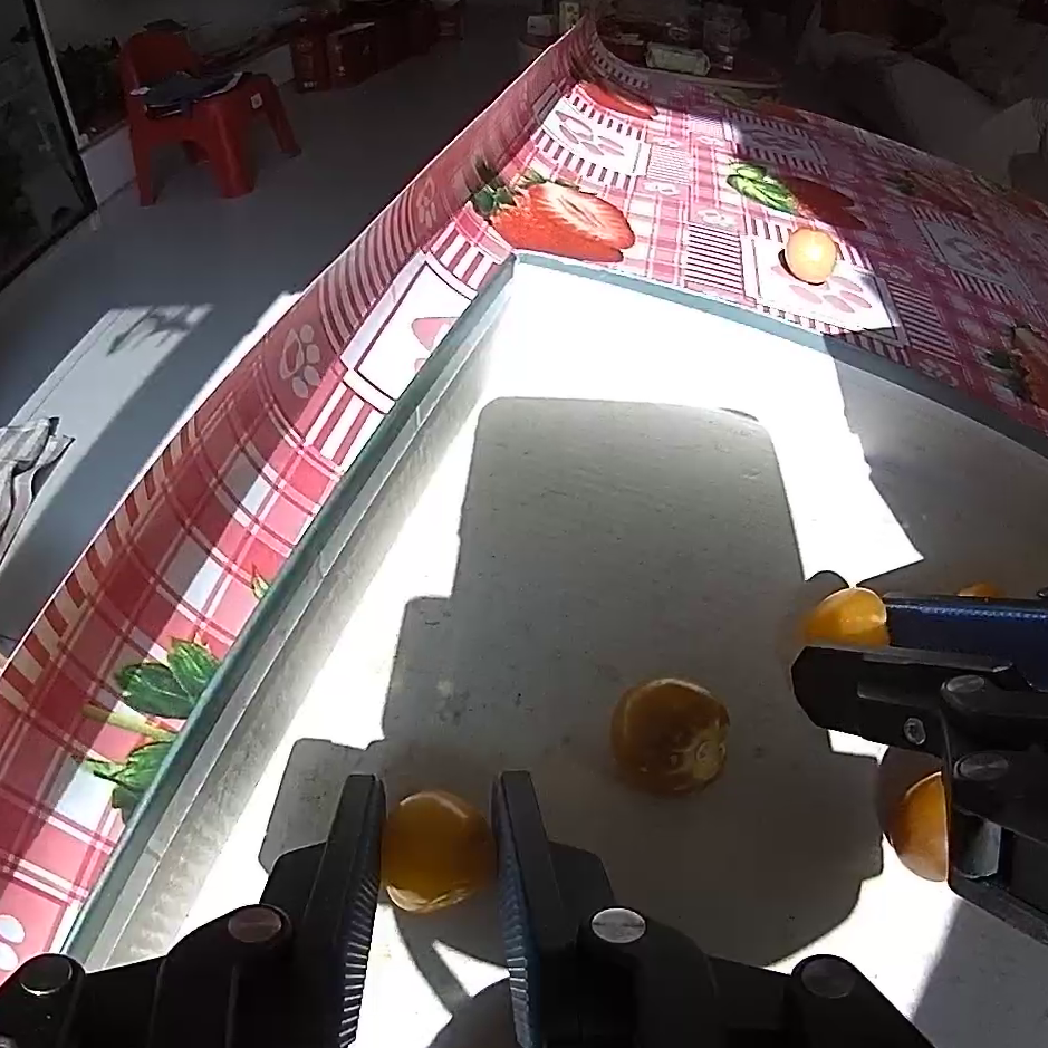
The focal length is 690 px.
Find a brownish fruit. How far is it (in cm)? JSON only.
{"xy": [671, 728], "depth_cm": 11.6}
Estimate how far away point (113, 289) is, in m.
1.322
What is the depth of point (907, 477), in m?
0.172
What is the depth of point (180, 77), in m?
1.399
